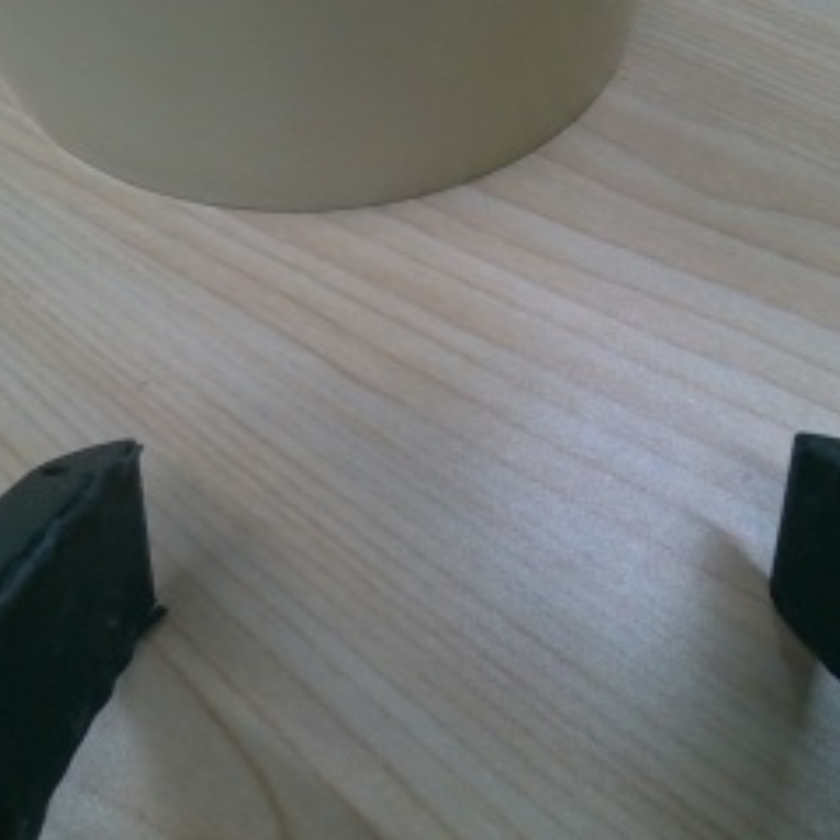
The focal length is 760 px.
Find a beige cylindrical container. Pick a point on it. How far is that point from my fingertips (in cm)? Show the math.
Where the fingertips would meet: at (457, 463), depth ≈ 11.2 cm
Beige cylindrical container: at (253, 103), depth ≈ 11.3 cm
Ahead = object depth - fingertip depth = 11.3 - 11.2 = 0.1 cm
Right of the fingertips ≈ -3.0 cm
Down from the fingertips ≈ -5.4 cm
Total distance = √(ahead² + right² + down²) = √(0.1² + (-3.0)² + (-5.4)²) = 6.2 cm
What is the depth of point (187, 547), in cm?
10.4
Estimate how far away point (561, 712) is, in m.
0.094
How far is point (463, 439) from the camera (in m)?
0.112
